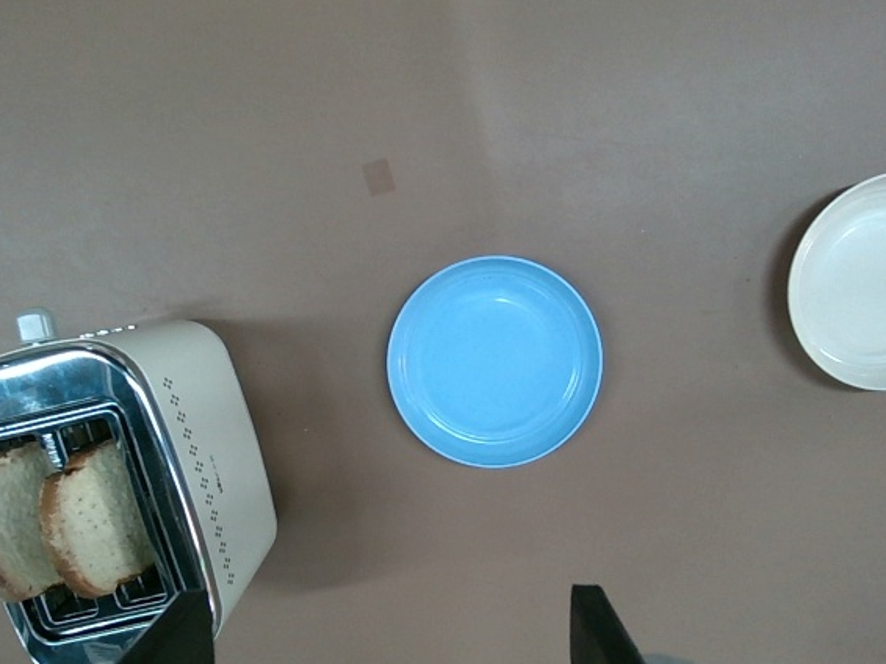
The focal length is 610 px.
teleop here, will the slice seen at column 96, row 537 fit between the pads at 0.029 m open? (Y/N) N
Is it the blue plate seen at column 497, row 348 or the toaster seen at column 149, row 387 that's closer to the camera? The toaster
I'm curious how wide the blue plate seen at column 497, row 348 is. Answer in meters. ~0.199 m
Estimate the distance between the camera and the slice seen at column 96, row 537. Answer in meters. ~0.411 m
